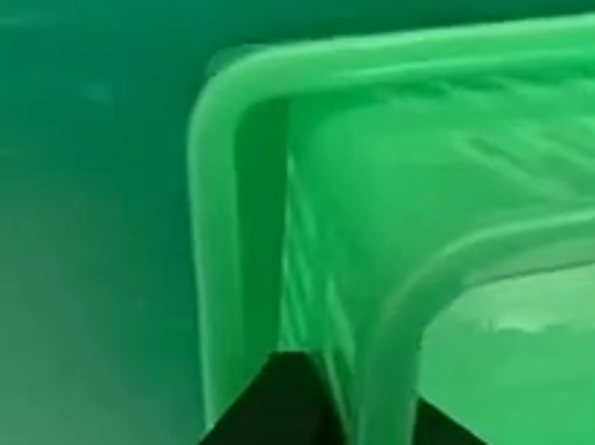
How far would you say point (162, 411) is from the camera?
0.17 m

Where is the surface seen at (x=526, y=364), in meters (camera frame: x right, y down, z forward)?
(0.039, 0.024, 0.165)

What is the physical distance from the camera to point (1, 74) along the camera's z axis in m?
0.14

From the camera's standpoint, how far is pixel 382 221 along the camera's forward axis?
0.254 ft

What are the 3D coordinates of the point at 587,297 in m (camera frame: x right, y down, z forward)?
(0.048, 0.013, 0.163)

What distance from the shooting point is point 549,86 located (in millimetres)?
101

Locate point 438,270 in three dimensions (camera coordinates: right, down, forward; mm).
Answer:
(10, 4, 72)

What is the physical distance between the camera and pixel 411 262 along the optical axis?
0.07 metres

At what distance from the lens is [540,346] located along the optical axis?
16.4 centimetres

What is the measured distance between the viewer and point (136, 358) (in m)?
0.16

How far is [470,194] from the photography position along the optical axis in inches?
3.10

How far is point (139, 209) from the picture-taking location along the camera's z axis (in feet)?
0.49
